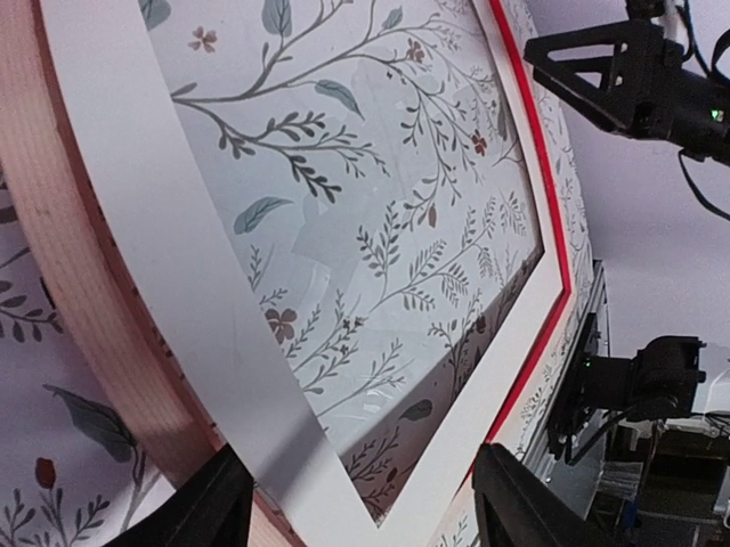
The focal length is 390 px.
what is distance of the spot at pixel 246,377 to the camera -> 9.9 cm.
please estimate depth for the spot at pixel 152,439 -> 8.1 cm.
Camera-to-spot at pixel 94,468 range? -> 8.2 cm.
From the camera's point of view, which is nearer: the spot at pixel 293,333 or the spot at pixel 163,308? -> The spot at pixel 163,308.
Which is farther away in this picture, the spot at pixel 634,432 or the spot at pixel 45,233? -> The spot at pixel 634,432.
How far is the spot at pixel 45,233 located from the spot at pixel 152,439? -> 5.6 cm.
